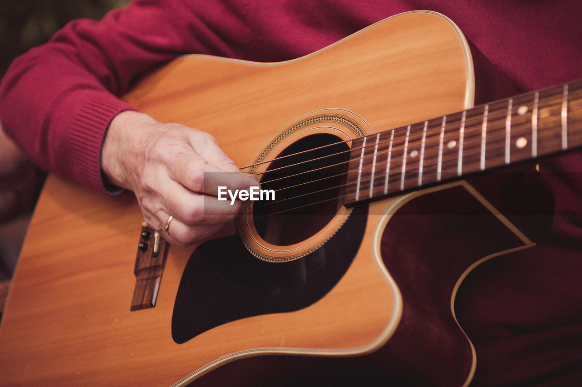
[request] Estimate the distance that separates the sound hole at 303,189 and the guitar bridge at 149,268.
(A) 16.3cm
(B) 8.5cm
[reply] (A)
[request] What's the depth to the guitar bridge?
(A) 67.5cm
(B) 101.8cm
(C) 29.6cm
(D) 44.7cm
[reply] (D)
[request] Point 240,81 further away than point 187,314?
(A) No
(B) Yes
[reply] (B)
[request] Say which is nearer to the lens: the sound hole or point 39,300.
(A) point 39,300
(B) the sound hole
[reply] (B)
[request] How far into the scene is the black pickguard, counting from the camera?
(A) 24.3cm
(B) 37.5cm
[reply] (B)
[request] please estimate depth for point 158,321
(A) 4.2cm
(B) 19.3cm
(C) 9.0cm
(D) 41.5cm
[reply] (D)
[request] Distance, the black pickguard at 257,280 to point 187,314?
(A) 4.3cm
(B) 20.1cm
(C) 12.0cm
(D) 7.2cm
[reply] (D)
